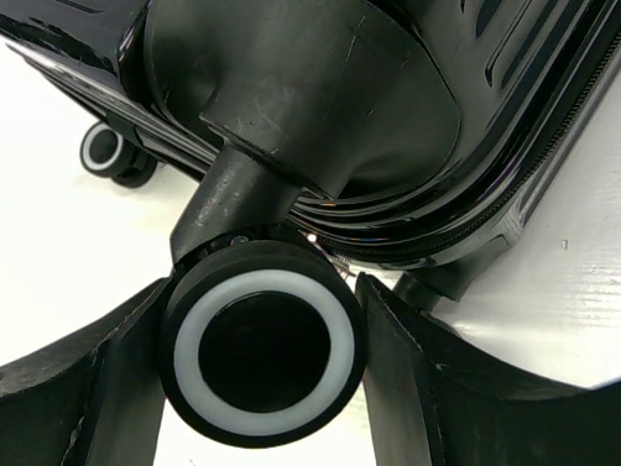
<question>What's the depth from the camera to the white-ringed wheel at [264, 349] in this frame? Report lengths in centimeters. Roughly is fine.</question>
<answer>11 cm</answer>
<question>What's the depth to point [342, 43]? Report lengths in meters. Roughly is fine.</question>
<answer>0.10 m</answer>
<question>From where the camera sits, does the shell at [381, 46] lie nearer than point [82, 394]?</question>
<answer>no</answer>
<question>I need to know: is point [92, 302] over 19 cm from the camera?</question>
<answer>yes</answer>
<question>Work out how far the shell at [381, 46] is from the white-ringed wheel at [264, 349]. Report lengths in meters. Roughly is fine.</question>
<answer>0.07 m</answer>
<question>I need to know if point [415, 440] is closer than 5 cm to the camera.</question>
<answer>no</answer>
